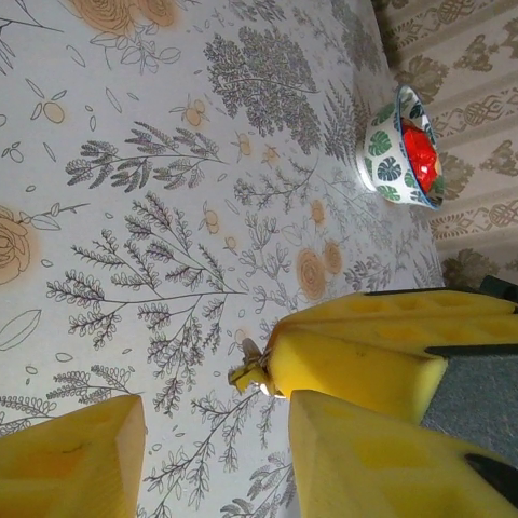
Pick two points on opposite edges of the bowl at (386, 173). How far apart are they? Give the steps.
True span ≈ 9.2 cm
Edge pixels: (387, 103), (406, 203)
Span in the image = √((406 − 387)² + (203 − 103)²) = 102 px
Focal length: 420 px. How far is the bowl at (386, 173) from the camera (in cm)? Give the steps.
Depth = focal length × true span / span in the image = 420 × 9.2 / 102 = 37.9 cm
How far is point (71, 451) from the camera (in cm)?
7.1
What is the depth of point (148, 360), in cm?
19.0
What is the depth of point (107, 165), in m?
0.193
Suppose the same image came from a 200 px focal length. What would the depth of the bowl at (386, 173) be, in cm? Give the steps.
Depth = focal length × true span / span in the image = 200 × 9.2 / 102 = 18.0 cm
